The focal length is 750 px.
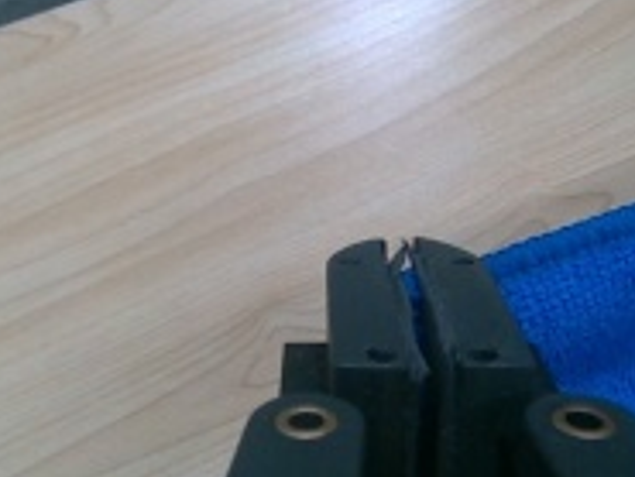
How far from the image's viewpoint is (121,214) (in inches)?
9.32

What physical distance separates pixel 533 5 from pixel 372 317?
24.3cm

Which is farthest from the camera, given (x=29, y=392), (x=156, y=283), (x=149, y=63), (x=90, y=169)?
(x=149, y=63)

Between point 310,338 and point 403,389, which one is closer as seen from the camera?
point 403,389

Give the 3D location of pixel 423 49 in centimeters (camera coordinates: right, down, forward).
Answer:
(4.0, -7.1, 28.2)

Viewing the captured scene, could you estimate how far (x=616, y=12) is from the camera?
0.29m

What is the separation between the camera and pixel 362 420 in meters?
0.07

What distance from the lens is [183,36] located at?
0.29m

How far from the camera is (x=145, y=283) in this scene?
22.1 cm

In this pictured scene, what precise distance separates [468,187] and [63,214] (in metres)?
0.13

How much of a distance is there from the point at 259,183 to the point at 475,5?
0.405 ft

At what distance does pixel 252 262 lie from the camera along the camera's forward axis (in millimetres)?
225

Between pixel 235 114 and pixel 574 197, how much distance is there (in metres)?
0.12

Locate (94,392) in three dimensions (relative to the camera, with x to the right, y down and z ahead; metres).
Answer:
(-0.060, 0.042, 0.200)

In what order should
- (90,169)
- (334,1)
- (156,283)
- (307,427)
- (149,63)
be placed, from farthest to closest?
(334,1)
(149,63)
(90,169)
(156,283)
(307,427)

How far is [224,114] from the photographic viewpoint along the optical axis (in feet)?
0.86

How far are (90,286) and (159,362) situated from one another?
0.04m

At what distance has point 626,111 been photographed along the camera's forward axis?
0.853 ft

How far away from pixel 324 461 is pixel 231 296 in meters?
0.15

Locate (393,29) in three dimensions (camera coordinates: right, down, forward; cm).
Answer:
(2.9, -8.0, 28.9)

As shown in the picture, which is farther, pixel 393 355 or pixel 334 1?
pixel 334 1

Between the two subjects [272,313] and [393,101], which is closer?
[272,313]

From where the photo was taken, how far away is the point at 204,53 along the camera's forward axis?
0.928 feet
